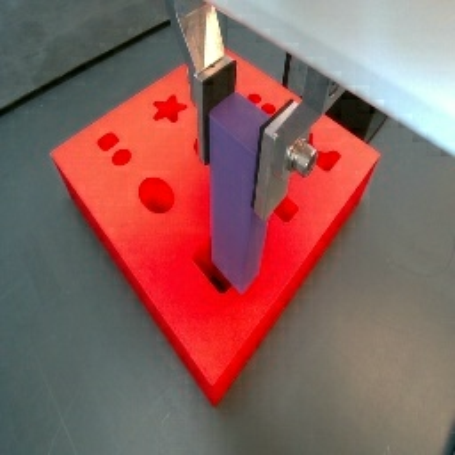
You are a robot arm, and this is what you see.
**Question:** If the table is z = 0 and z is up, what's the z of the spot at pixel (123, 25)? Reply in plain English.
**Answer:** Its height is 0.021 meters.

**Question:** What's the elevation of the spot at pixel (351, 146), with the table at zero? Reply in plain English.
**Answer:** It's 0.049 meters up.

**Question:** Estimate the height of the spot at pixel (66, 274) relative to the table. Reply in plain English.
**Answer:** Its height is 0.000 meters.

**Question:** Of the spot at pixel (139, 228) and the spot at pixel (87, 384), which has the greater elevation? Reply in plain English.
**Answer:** The spot at pixel (139, 228) is higher.

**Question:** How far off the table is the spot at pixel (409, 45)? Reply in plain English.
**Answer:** It's 0.200 meters up.

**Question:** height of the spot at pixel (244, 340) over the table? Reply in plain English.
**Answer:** Its height is 0.048 meters.

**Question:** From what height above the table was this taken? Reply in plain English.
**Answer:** It's 0.230 meters up.

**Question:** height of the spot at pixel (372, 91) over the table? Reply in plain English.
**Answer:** Its height is 0.191 meters.

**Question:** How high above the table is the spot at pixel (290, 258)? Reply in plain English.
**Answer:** Its height is 0.049 meters.

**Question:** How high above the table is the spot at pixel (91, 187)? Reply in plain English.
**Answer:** It's 0.050 meters up.

